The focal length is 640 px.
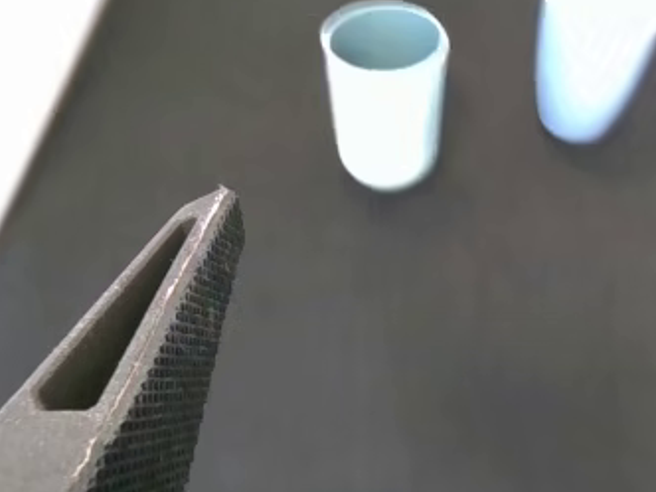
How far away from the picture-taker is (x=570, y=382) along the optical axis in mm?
331

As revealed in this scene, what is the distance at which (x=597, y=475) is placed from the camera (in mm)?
301

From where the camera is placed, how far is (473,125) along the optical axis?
46.0 centimetres

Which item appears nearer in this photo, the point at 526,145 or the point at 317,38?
the point at 526,145

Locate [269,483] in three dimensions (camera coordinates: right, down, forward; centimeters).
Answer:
(-2.7, 11.6, 31.9)

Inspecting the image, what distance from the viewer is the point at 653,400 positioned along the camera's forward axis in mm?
320

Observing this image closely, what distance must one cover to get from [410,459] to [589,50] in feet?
0.852

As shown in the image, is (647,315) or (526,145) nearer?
(647,315)

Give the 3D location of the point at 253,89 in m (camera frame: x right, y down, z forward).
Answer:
(-0.054, -0.120, 0.504)

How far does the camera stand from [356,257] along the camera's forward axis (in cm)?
39.7

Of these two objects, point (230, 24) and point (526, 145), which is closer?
point (526, 145)

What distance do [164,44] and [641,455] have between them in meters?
0.468

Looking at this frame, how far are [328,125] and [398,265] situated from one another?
0.137 metres

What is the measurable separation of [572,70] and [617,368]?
18.7 centimetres

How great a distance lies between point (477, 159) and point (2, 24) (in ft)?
1.126

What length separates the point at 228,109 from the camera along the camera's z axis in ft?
1.618

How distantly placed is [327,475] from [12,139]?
0.328 metres

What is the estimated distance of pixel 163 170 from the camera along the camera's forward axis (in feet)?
1.501

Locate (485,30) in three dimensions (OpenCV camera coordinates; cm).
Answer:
(13.5, -18.4, 53.1)

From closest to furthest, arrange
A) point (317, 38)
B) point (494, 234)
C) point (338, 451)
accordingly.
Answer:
1. point (338, 451)
2. point (494, 234)
3. point (317, 38)

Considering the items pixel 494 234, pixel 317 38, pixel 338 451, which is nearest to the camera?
pixel 338 451

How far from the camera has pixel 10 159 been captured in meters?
0.473

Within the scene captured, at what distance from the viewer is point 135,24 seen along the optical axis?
0.571 meters
